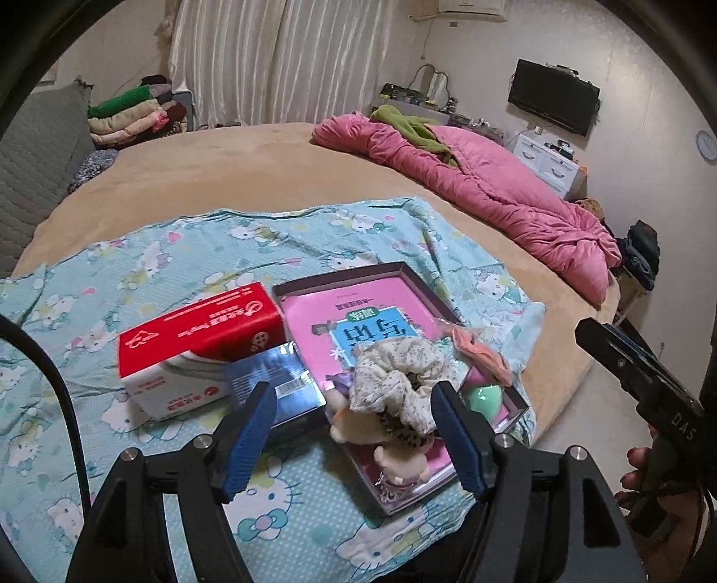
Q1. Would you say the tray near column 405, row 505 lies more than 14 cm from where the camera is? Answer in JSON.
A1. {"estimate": true}

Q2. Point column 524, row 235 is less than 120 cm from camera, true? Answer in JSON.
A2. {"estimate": true}

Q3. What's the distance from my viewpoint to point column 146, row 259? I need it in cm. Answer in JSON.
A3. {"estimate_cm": 38.0}

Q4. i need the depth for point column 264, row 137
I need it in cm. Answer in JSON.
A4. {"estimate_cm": 105.9}

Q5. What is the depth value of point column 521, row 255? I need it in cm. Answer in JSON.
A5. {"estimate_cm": 63.6}

